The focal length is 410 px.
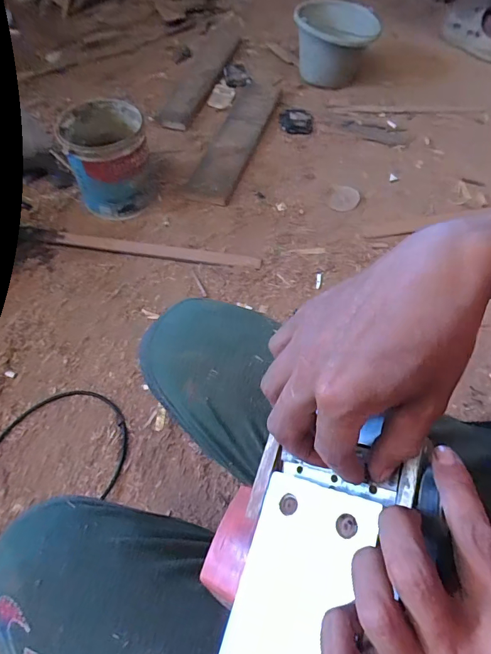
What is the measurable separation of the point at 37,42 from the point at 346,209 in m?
1.365

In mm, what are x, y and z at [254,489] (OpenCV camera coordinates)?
(6, 113, 284)

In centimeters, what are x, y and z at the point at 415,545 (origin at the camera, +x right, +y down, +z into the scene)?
(7.5, 9.6, 17.9)

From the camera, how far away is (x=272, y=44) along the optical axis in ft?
5.192

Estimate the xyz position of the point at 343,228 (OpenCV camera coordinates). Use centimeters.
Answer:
(23.6, -23.6, 97.6)

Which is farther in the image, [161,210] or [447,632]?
[161,210]

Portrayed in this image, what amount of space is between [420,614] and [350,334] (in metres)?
0.122

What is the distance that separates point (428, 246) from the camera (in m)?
0.197

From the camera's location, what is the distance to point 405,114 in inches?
51.23

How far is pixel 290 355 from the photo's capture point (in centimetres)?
23.1

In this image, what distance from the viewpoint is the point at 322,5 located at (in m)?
1.396

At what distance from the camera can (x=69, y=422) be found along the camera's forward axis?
28.40 inches

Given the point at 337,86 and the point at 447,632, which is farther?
the point at 337,86

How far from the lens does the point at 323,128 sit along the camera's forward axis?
48.06 inches

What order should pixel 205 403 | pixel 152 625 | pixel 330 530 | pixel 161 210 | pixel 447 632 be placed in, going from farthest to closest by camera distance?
pixel 161 210, pixel 205 403, pixel 152 625, pixel 330 530, pixel 447 632

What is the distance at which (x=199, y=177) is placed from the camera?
3.472 ft

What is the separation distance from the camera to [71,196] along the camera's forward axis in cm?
103.0

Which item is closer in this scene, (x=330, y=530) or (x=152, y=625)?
(x=330, y=530)

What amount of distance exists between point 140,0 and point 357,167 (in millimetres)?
1275

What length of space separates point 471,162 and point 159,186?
34.59 inches

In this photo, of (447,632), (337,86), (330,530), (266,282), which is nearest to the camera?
(447,632)

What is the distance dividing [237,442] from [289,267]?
2.006 ft

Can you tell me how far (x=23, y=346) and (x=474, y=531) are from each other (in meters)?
0.822
